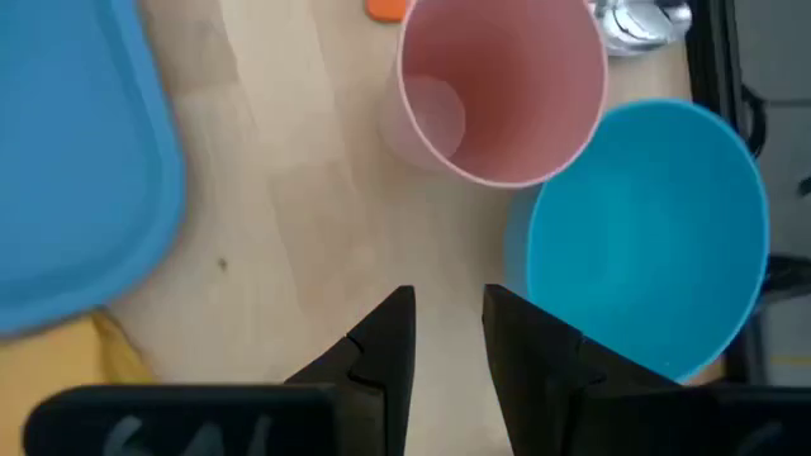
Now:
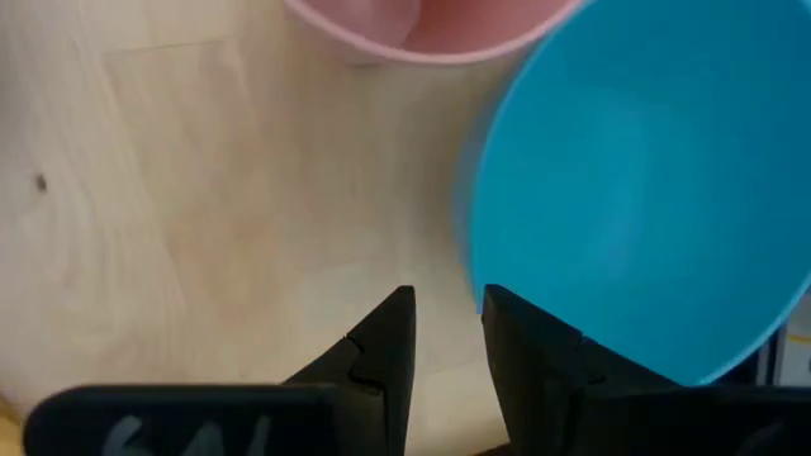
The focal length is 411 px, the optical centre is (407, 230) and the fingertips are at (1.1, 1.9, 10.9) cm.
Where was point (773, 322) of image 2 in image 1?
[733, 330]
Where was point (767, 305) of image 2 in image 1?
[725, 318]
